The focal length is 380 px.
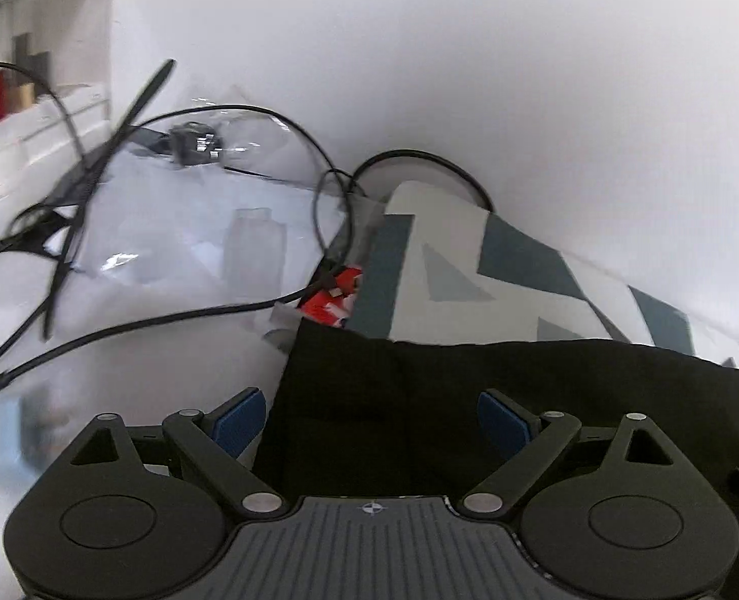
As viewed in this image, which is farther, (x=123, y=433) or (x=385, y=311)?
(x=385, y=311)

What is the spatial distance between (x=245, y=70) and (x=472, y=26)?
0.660 feet

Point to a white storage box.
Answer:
(25, 119)

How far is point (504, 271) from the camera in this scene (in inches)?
11.92

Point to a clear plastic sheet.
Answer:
(166, 232)

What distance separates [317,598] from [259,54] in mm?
366

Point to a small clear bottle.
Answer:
(254, 251)

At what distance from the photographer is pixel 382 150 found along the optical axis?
31.9 cm

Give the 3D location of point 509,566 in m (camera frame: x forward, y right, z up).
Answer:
(0.043, 0.021, -0.039)

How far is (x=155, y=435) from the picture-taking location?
0.086m

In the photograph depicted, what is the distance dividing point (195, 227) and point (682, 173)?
0.431 m

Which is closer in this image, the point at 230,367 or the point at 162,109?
the point at 230,367

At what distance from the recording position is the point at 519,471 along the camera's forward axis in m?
0.069

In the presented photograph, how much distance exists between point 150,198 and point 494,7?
0.319m

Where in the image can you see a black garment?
[471,388]

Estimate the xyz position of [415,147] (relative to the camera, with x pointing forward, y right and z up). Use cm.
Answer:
(31.1, 4.0, 13.2)

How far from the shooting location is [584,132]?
0.254 metres

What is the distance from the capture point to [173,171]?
11.68 inches

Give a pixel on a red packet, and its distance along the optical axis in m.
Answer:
(333,297), 0.256 m

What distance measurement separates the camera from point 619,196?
0.279 meters

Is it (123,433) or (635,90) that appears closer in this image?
(123,433)

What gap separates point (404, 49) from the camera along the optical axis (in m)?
0.253
